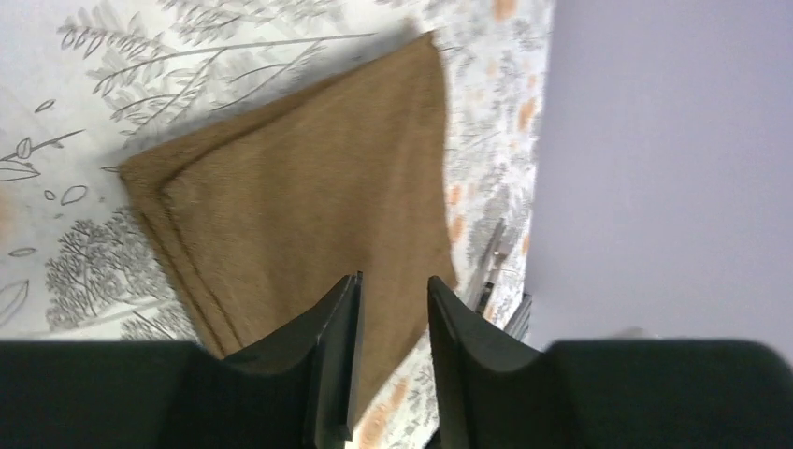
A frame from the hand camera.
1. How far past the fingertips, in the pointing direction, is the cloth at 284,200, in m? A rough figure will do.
0.05m
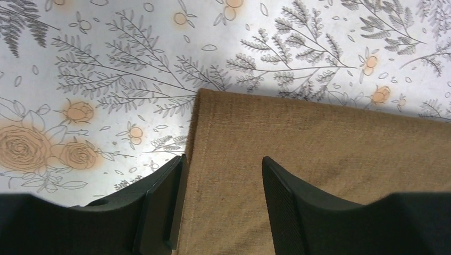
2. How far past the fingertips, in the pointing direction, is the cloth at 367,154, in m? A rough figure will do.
0.06m
